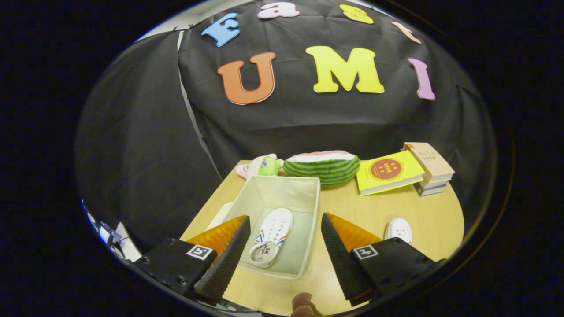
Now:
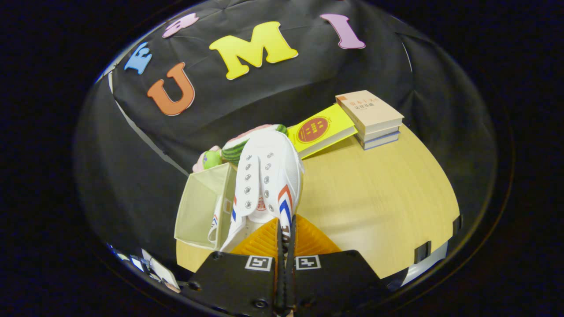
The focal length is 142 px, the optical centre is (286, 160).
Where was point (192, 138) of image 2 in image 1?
[245, 136]
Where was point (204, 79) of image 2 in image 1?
[289, 81]
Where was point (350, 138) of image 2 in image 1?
[412, 184]
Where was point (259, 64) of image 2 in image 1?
[348, 88]
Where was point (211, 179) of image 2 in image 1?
[277, 189]
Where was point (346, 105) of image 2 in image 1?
[415, 154]
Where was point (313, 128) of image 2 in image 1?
[386, 168]
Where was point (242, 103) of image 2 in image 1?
[319, 121]
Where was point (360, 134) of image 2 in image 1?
[423, 182]
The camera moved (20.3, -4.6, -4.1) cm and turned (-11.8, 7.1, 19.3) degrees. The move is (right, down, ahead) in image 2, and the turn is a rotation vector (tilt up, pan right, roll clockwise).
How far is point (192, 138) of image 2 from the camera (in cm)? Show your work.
Same point in image 1: (245, 136)
Lens distortion: too large to triangulate
Estimated depth ≈ 75.2 cm
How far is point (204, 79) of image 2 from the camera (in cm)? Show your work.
Same point in image 1: (289, 81)
Lens distortion: too large to triangulate
Estimated depth ≈ 50.6 cm
